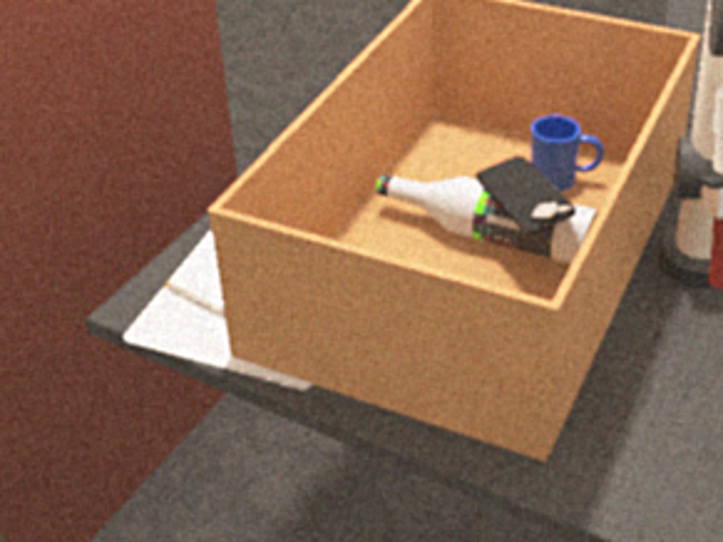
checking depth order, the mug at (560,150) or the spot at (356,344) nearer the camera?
spot at (356,344)
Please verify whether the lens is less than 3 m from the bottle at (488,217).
yes
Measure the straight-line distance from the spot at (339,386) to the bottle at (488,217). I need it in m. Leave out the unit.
0.31
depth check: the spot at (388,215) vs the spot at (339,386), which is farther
spot at (388,215)
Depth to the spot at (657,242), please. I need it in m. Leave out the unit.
1.53
